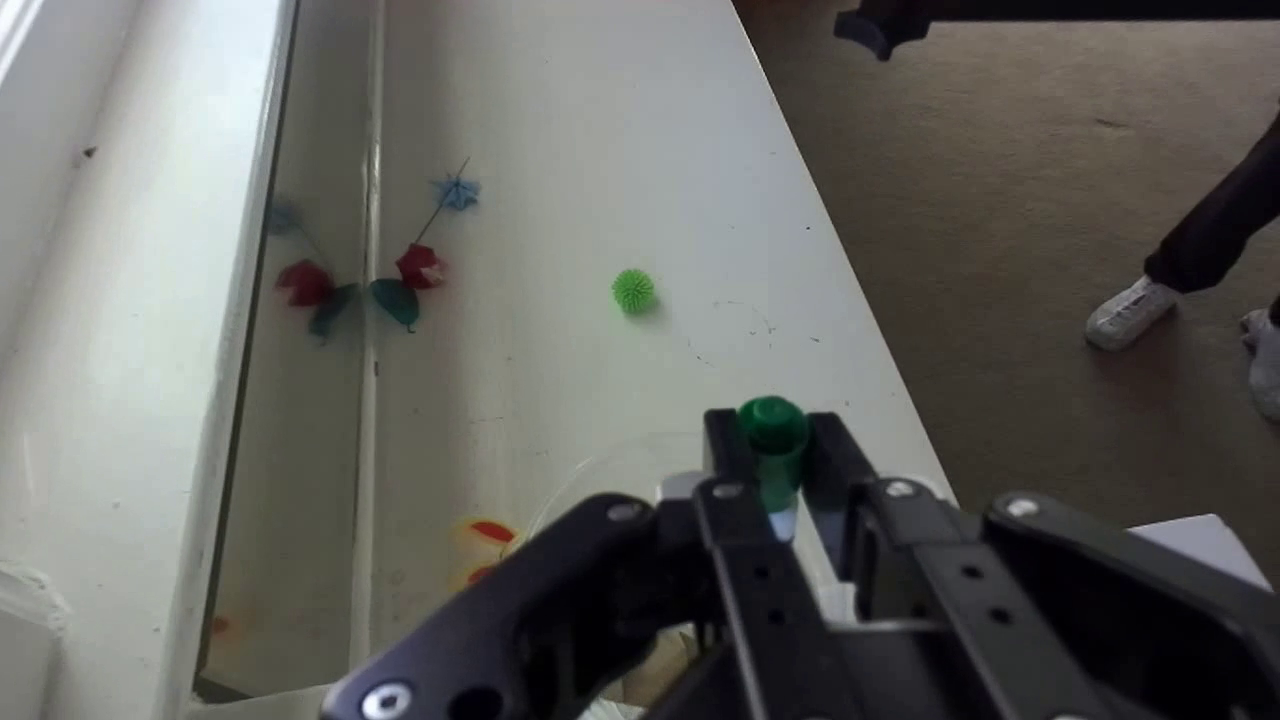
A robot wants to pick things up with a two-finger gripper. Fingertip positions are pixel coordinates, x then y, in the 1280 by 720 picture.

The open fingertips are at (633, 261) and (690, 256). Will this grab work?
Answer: No

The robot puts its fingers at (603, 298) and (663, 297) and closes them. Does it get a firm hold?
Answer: Yes

